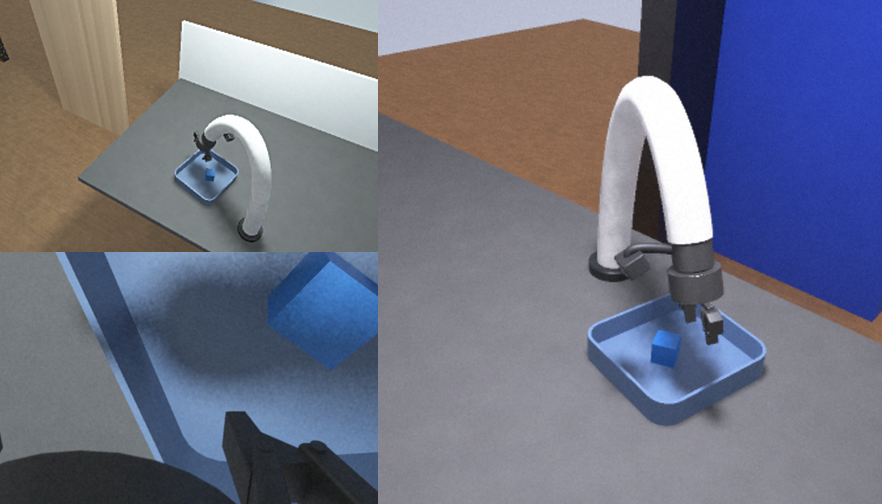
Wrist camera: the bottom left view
> how much further does the gripper need to advance to be level with the cube
A: 29 millimeters B: 59 millimeters C: 42 millimeters D: 83 millimeters
C: 42 millimeters
> how much further does the gripper need to advance to be level with the tray
A: 95 millimeters B: 47 millimeters C: 11 millimeters D: 23 millimeters
A: 95 millimeters
> Where's the tray relative to the claw, left or right?
A: right B: left
A: right
> Gripper aimed at the cube, within 50 millimeters?
A: Yes B: No
B: No
